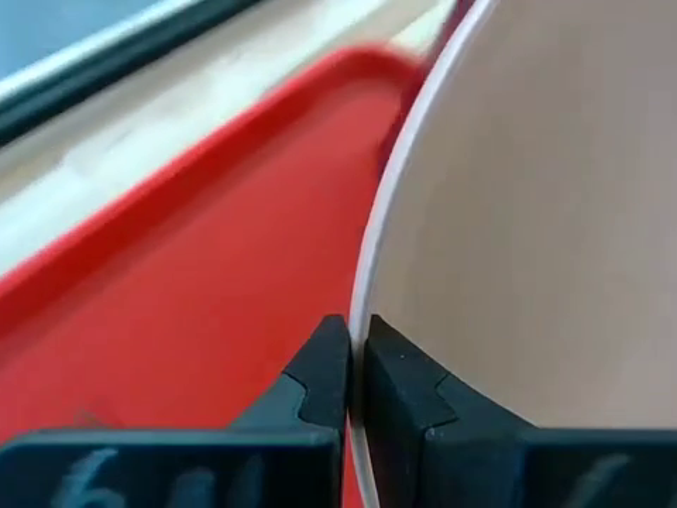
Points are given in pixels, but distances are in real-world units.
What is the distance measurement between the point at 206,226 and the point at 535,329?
23.4cm

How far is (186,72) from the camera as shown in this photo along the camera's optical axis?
35.0 centimetres

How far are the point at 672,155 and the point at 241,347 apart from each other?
0.24 meters

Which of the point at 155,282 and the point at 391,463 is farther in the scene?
the point at 155,282

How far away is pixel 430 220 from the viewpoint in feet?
0.37

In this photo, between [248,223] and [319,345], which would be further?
[248,223]

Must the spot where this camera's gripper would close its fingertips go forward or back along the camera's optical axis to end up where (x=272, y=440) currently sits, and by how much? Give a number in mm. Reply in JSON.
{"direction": "back", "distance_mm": 75}

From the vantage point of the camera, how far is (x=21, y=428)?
0.23 m

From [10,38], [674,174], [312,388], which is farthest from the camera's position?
[10,38]

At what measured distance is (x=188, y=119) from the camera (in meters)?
0.34

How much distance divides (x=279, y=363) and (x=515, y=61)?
23.1cm

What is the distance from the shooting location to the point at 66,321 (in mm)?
261

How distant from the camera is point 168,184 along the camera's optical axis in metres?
0.29

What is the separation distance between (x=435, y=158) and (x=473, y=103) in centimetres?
1.6

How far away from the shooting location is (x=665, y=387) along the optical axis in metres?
0.15

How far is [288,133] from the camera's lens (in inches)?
14.06

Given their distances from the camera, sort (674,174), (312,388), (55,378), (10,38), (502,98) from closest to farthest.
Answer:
(312,388) → (502,98) → (674,174) → (55,378) → (10,38)

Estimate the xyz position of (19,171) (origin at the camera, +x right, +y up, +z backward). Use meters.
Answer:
(-0.207, 0.054, -0.283)

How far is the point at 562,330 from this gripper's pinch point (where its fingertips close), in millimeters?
65

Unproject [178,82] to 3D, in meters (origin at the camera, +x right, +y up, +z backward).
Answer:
(-0.123, 0.132, -0.344)

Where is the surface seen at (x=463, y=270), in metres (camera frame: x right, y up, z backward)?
(0.032, -0.004, -0.119)

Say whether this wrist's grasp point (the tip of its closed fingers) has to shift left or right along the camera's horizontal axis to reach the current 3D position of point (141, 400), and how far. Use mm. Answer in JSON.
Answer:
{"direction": "left", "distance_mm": 119}

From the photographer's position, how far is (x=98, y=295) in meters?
0.27

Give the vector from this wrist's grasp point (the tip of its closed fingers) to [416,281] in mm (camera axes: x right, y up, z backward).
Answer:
(15, 13, -2)

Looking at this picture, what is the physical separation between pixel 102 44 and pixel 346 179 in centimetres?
20.4

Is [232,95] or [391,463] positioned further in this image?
[232,95]
